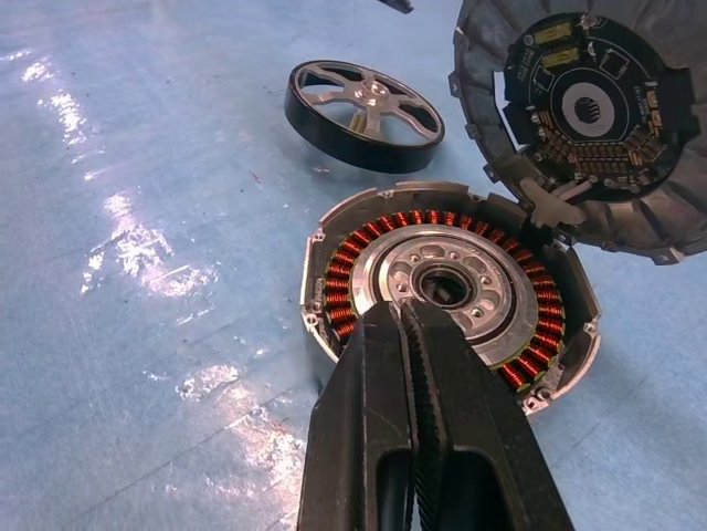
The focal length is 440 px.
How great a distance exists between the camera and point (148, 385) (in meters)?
0.152

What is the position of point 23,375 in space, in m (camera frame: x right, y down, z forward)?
(-0.115, 0.039, 0.153)

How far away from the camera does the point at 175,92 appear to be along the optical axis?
0.934ft

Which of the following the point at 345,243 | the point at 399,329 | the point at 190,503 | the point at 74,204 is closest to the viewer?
the point at 399,329

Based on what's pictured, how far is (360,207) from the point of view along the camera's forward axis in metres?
0.171

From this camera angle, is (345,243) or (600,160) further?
(345,243)

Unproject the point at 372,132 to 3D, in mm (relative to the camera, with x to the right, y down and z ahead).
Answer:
(13, -67, 218)

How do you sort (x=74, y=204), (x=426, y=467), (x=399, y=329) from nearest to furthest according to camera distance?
(x=426, y=467), (x=399, y=329), (x=74, y=204)

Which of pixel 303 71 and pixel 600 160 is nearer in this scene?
pixel 600 160

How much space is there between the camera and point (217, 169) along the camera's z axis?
0.233 metres

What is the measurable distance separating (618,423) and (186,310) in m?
0.163

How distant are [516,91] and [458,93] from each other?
2.2 cm

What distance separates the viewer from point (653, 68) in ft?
0.330

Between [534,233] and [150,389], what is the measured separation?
0.151m

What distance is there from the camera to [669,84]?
3.91 inches

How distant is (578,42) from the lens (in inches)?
4.42

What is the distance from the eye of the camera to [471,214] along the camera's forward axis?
177mm

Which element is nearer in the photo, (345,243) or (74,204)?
(345,243)

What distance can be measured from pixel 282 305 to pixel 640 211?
0.413ft

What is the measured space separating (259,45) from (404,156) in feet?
0.624

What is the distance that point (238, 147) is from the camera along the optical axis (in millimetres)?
246

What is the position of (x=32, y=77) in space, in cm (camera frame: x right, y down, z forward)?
(-21.2, -12.6, 29.0)

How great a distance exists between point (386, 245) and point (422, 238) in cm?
1.4
